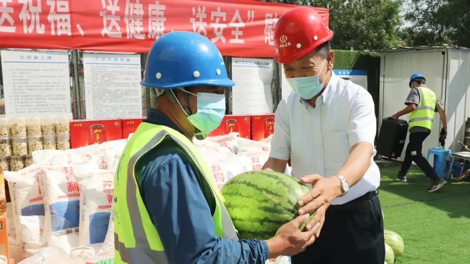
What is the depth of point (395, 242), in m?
3.891
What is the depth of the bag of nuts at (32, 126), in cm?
436.3
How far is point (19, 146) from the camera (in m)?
4.277
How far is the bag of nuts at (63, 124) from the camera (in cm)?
453.5
